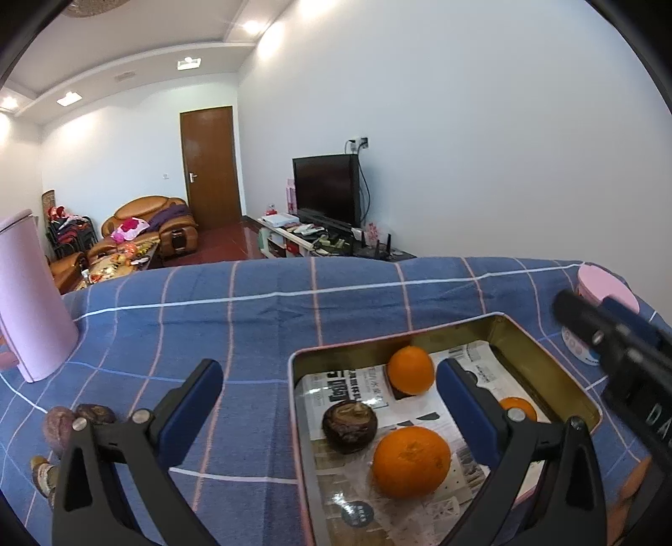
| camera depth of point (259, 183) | 317.6 cm |
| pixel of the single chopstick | single chopstick not visible |
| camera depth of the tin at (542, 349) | 15.1 cm |
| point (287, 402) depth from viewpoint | 19.0 cm |
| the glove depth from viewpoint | not in this picture |
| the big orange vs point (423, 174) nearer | the big orange |
